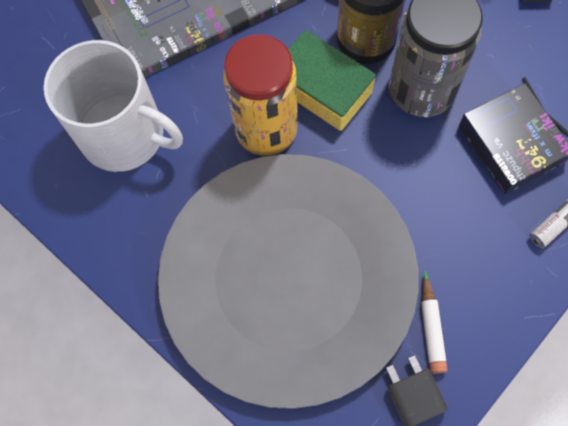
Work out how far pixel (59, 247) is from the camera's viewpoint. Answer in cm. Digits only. 70.9
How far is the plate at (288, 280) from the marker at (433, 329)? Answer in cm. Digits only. 14.1
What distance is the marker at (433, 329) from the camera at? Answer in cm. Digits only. 65.6
